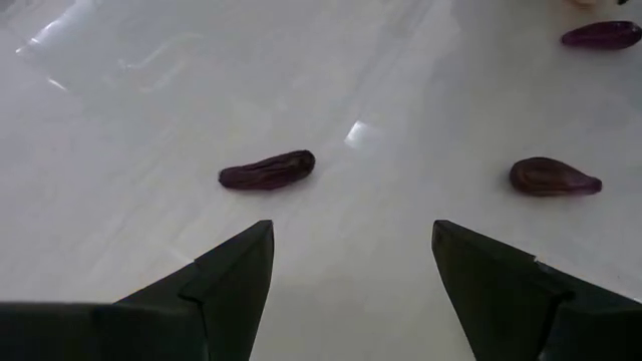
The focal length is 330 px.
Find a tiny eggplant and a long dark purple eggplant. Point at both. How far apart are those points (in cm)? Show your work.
Tiny eggplant: pixel (543, 176), depth ~ 20.3 cm
Long dark purple eggplant: pixel (268, 174), depth ~ 19.2 cm
Difference in the image plane ~ 17.1 cm
Depth difference = 20.3 - 19.2 = 1.1 cm
Distance = sqrt(difference in the image plane**2 + depth difference**2) = sqrt(17.1**2 + 1.1**2) = 17.1 cm
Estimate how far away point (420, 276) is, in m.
0.19
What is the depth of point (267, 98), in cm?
22.8
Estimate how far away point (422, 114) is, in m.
0.23
